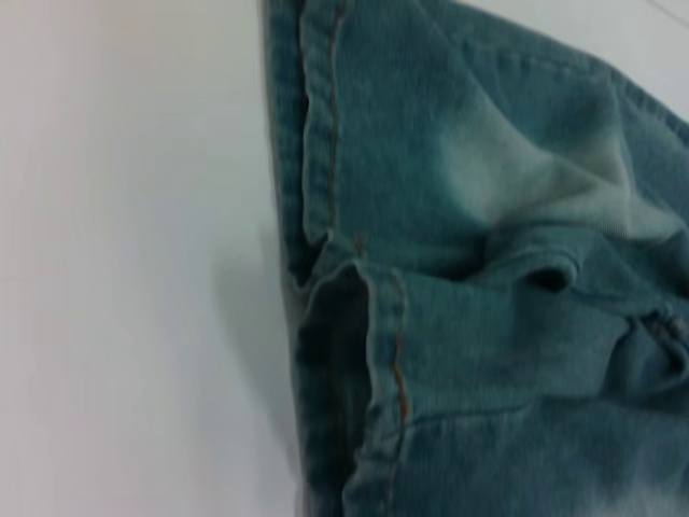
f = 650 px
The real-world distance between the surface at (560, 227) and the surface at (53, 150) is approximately 21 centimeters.
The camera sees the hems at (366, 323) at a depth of 21 centimeters.
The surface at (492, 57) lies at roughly 36 centimeters from the camera.
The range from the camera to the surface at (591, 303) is 31 centimeters.
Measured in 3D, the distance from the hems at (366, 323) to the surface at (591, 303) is 15 centimeters.
